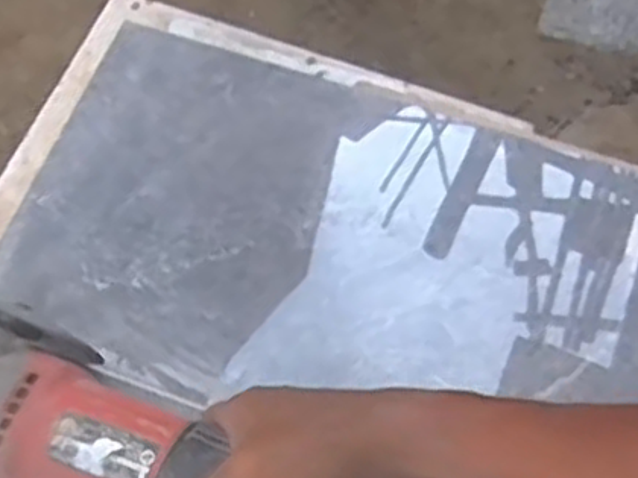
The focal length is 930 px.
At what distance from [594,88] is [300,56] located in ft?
1.054

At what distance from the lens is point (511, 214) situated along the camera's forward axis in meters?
0.540

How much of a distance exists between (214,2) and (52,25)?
15.8 centimetres

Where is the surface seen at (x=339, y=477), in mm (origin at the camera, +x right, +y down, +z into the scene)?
(10, 107, 414)

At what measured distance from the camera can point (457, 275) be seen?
53.8cm

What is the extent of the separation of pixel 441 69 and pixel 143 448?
0.529 metres

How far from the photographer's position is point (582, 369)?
50.1cm

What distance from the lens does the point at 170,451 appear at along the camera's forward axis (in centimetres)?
44.3

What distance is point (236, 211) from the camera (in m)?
0.575

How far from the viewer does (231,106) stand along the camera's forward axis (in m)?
0.605

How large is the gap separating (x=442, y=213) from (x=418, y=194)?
0.062 ft

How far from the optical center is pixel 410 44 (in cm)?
88.1

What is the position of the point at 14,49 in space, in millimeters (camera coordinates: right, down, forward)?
(-287, -181, 937)

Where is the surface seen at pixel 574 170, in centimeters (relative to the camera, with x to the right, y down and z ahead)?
(15.2, -4.0, 53.9)

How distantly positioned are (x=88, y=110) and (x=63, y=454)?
25.3 cm

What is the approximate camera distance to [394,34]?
34.96 inches

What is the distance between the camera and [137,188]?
59.2cm
